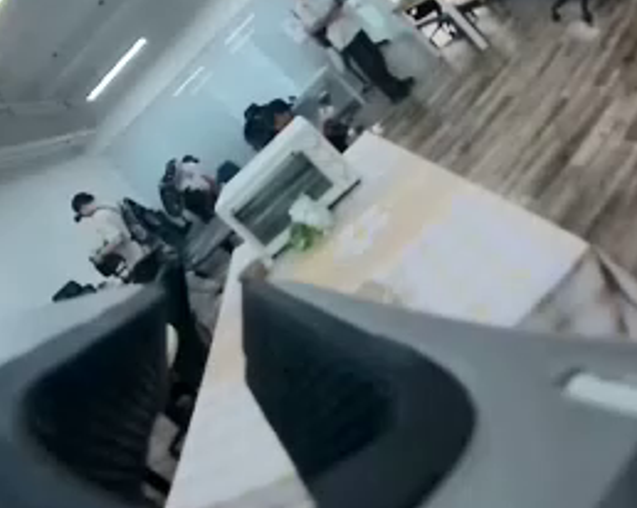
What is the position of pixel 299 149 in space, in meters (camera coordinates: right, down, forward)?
(-0.049, -0.323, 1.169)

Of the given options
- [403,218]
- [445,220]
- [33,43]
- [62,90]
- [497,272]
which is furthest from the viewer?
[62,90]

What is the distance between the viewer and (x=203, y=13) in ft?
15.41

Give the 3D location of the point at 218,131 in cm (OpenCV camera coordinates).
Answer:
(-149.5, -183.7, 546.2)

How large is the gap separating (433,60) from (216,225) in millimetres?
3257

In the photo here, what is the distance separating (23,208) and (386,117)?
4372 millimetres

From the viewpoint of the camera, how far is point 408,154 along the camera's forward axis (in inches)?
44.48

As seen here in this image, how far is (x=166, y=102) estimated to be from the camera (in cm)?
515.7

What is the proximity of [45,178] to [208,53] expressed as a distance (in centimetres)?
314.1

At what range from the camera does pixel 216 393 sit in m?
0.93

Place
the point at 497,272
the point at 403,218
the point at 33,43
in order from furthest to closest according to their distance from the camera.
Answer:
the point at 33,43, the point at 403,218, the point at 497,272

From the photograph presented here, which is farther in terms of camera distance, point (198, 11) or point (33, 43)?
point (198, 11)

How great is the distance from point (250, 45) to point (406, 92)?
255.6cm

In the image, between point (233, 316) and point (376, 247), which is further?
point (233, 316)

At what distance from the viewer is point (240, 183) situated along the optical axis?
4.110ft

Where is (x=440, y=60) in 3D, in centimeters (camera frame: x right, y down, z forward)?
(147.8, -201.2, 391.1)

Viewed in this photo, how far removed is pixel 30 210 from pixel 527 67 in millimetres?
5092

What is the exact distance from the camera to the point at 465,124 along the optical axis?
8.685 feet

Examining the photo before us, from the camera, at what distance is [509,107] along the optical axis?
7.568ft

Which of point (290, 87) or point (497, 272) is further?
point (290, 87)

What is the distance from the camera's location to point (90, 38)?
4.22 metres

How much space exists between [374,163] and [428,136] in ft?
6.31

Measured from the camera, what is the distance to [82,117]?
501.6 cm
